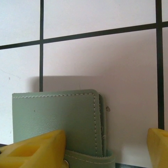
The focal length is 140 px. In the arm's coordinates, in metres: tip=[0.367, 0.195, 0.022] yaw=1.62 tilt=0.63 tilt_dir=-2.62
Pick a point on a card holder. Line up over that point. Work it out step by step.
Card holder: at (57, 117)
Going straight down, the gripper lands at: (105, 136)
Gap right in the picture ~ -0.031 m
Gap up in the picture ~ 0.014 m
Picture right, in the arm's axes = (cos(yaw), sin(yaw)) = (cos(1.62), sin(1.62)) = (-0.049, 0.999)
Picture up, in the arm's axes = (-sin(yaw), cos(yaw)) = (-0.999, -0.049)
Move = gap right * picture right + gap up * picture up = -0.031 * (-0.049, 0.999) + 0.014 * (-0.999, -0.049) = (-0.012, -0.032) m
Goal = tip + move = (0.367, 0.195) + (-0.012, -0.032) = (0.355, 0.163) m
Distance to move = sqrt((-0.012)**2 + (-0.032)**2) = 0.034 m
Already lined up (within 0.02 m)? 0.034 >= 0.02, so no
